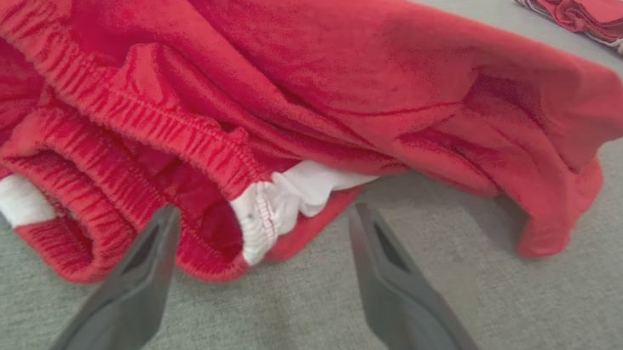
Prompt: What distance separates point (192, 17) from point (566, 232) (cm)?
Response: 17.1 centimeters

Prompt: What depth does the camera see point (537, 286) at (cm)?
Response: 18.6 centimeters

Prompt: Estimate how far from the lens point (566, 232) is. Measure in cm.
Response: 18.4 centimeters

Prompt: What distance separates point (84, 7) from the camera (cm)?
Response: 12.3 centimeters

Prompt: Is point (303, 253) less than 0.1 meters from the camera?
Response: no

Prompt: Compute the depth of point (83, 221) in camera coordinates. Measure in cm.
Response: 11.5 centimeters

